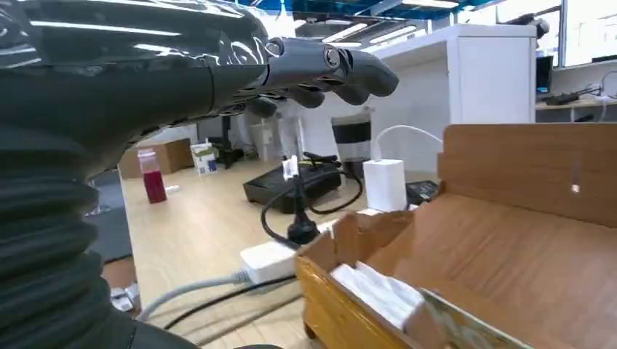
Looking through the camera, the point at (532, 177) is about 205 mm away.
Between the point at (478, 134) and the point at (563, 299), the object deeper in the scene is the point at (478, 134).
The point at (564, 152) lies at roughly 187 mm from the camera.
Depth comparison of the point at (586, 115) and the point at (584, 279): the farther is the point at (586, 115).
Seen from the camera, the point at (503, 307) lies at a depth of 163 mm.
